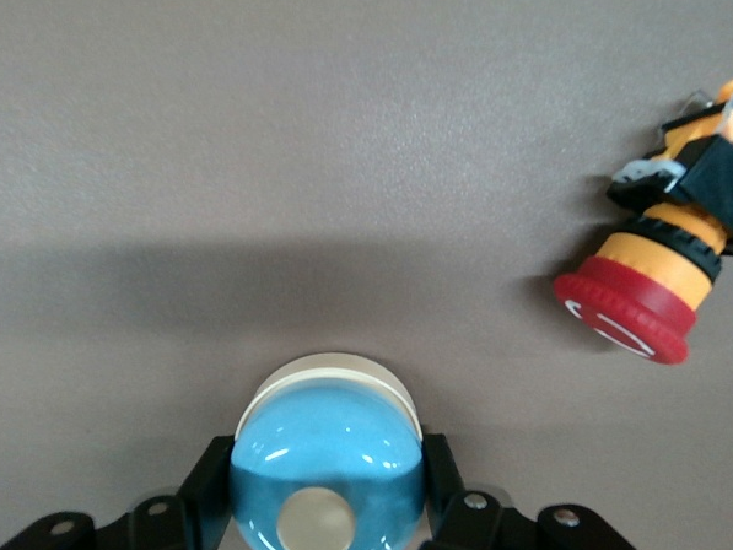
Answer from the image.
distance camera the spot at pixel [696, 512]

~6.3 in.

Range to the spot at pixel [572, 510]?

~4.1 in.

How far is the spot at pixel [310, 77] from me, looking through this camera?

~5.6 in.

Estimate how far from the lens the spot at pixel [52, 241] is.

~5.9 in.

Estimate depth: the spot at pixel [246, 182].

~5.8 in.

